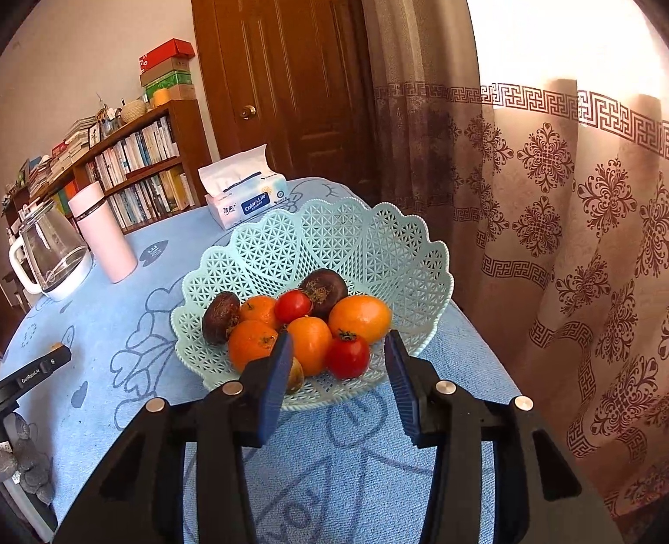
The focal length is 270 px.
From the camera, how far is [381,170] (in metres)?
0.99

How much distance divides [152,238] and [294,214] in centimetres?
34.4

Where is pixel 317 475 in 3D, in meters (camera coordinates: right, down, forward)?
(-0.010, 0.118, 0.122)

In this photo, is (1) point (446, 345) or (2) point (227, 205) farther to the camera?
(2) point (227, 205)

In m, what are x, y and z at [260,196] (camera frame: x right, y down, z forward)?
(-0.118, -0.120, 0.403)

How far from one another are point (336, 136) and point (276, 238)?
1.04 meters

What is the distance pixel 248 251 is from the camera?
0.861 feet

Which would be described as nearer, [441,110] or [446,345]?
[446,345]

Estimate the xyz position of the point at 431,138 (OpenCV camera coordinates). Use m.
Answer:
(0.302, -0.416, 0.723)

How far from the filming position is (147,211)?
1135 mm

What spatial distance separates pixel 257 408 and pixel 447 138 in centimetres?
88.1

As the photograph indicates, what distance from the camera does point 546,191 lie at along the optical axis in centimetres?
40.9

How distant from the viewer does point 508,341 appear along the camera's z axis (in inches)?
24.36

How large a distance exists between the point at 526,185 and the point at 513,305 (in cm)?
31.0

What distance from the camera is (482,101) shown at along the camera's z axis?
470mm

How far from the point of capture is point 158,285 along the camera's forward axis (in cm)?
29.7

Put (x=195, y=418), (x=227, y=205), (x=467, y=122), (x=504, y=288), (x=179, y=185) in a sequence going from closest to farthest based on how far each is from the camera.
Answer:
(x=195, y=418) < (x=227, y=205) < (x=504, y=288) < (x=467, y=122) < (x=179, y=185)

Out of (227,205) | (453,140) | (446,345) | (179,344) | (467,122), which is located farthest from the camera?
(453,140)

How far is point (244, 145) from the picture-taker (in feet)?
3.74

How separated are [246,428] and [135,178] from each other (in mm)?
1408

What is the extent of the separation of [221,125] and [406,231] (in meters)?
1.24

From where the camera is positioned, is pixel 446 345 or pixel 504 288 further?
pixel 504 288

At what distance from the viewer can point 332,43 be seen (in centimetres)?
86.7
